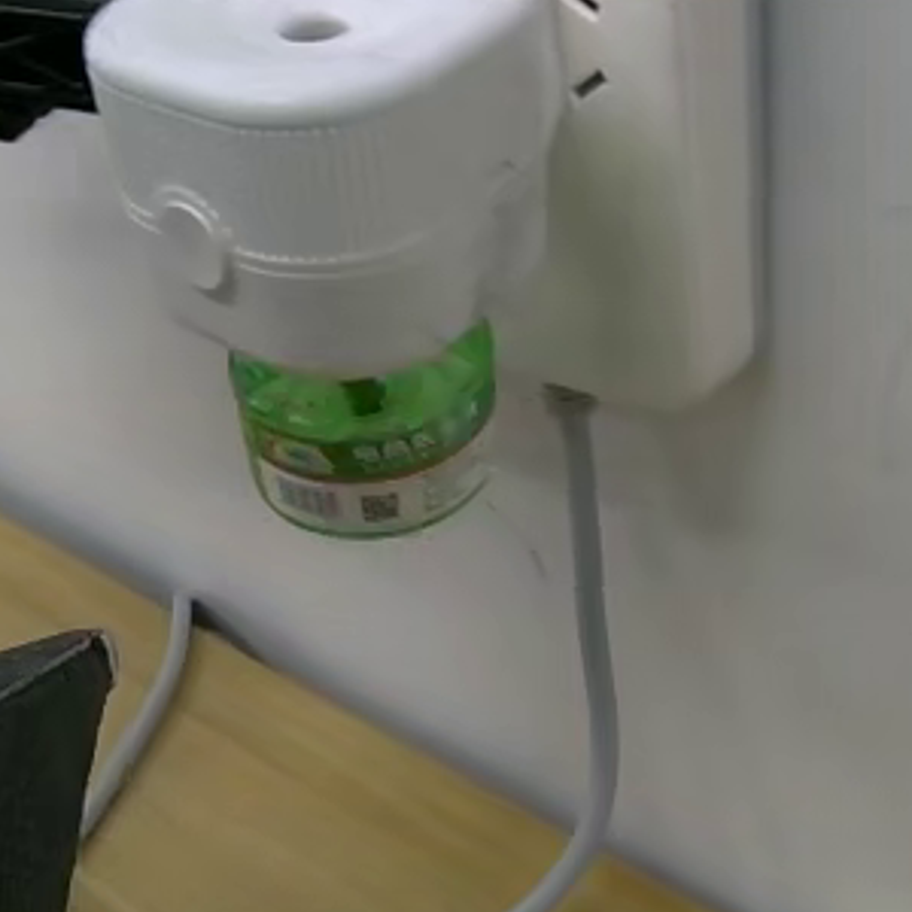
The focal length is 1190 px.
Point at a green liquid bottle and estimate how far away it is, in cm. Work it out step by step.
Position in the image: (357, 460)
Edges: (251, 454), (486, 425)
Span in the image = √((486 − 251)² + (454 − 425)²) = 237 px
Real span ≈ 3.7 cm
Depth = focal length × real span / span in the image = 1190 × 3.7 / 237 = 18.6 cm
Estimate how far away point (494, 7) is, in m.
0.15
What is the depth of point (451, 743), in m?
0.43
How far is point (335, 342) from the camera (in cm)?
15.1
